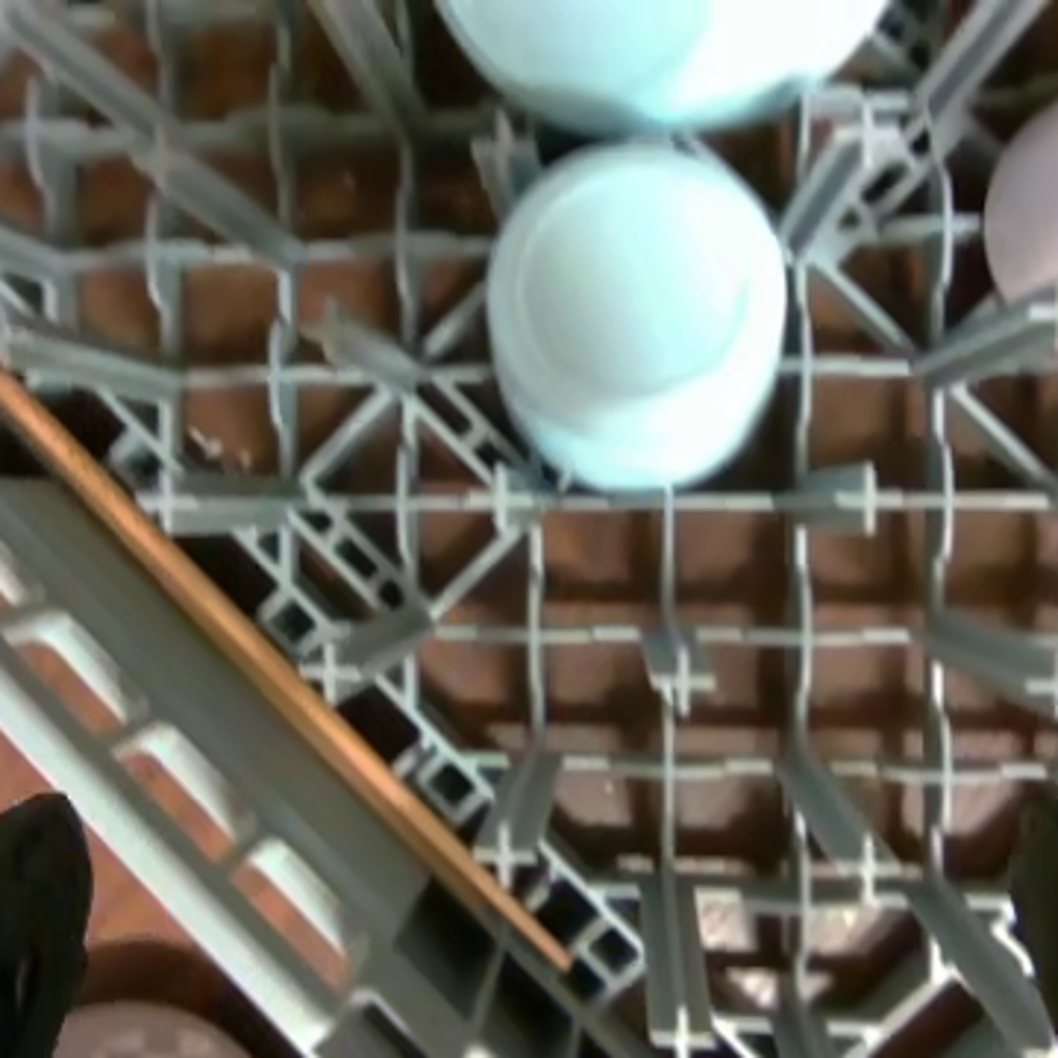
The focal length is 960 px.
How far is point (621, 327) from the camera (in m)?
0.180
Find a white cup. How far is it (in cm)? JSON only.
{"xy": [633, 310], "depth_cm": 18.0}
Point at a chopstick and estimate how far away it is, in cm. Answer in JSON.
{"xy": [233, 636], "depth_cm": 27.4}
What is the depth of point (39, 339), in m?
0.215
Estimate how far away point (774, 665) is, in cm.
28.6
